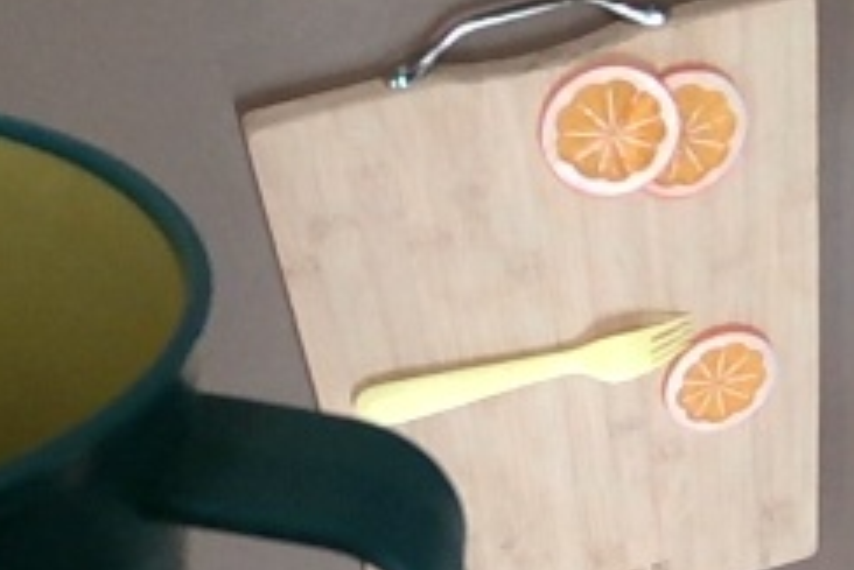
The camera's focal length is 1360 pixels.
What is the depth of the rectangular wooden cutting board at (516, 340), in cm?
62.4
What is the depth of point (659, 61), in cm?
55.1
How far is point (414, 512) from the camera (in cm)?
12.2
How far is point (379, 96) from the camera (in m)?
0.530
